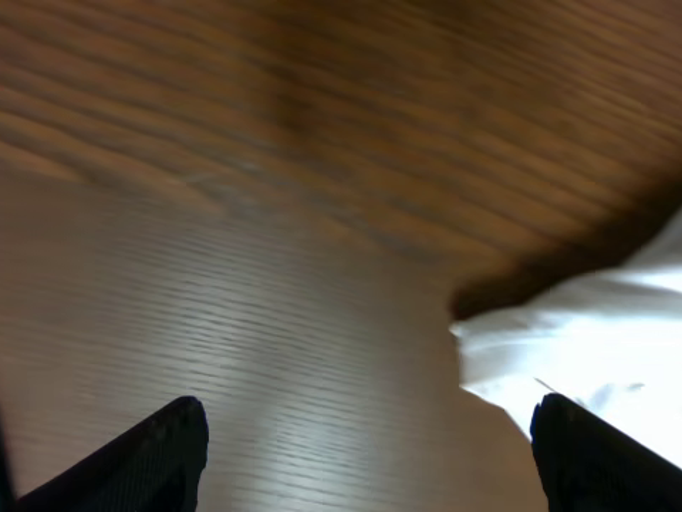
| camera-to-spot at pixel (276,404) distance | 234 millimeters. |
| camera-to-spot at pixel (283,430) distance | 238 millimeters. |
| camera-to-spot at pixel (570,337) distance | 201 millimeters. |
| camera-to-spot at pixel (399,438) distance | 245 millimeters. |
| camera-to-spot at pixel (188,273) distance | 216 millimeters. |
| camera-to-spot at pixel (53,396) distance | 224 millimeters. |
| the spot at pixel (182,455) depth | 92 millimeters. |
| the spot at pixel (53,396) ↔ the spot at pixel (182,455) distance | 171 millimeters. |
